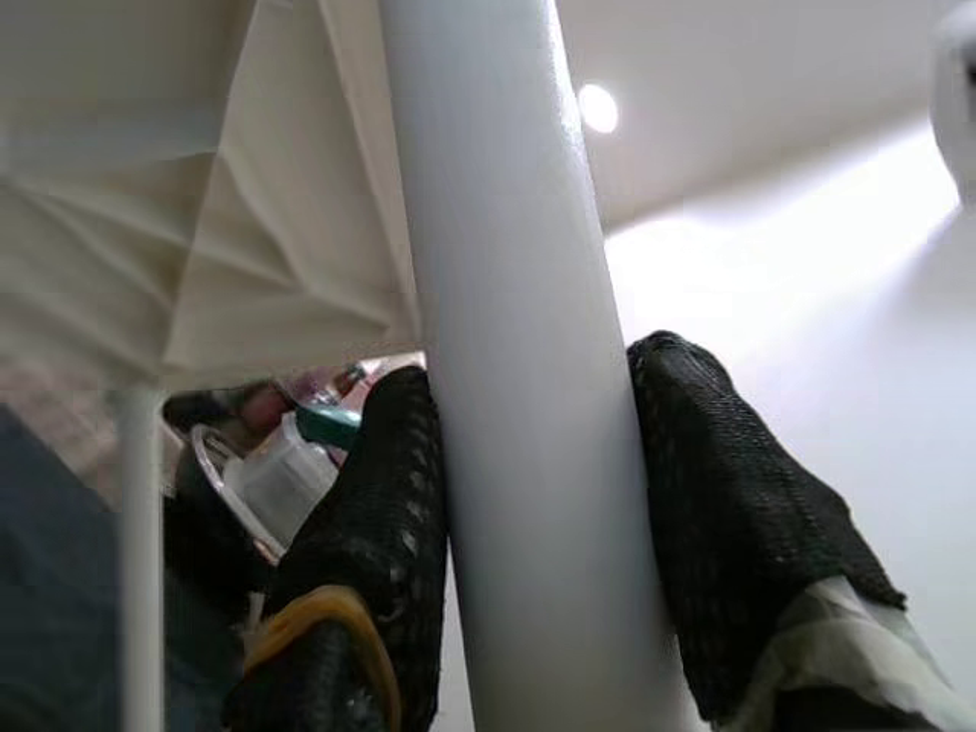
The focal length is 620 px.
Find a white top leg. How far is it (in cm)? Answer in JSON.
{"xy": [510, 397], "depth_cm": 7.9}
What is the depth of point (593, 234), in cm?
9.0
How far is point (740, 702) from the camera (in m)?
0.06
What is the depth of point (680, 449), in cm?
7.0
